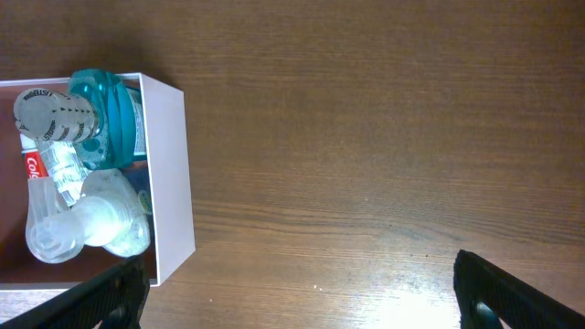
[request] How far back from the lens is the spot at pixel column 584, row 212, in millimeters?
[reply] 337 millimetres
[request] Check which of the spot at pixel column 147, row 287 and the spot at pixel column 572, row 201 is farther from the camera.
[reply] the spot at pixel column 572, row 201
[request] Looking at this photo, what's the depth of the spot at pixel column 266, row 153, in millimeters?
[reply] 347 millimetres
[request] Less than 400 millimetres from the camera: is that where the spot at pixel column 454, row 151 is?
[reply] yep
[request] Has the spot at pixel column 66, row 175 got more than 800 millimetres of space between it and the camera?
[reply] nope
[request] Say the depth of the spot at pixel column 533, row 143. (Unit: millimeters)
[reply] 334 millimetres
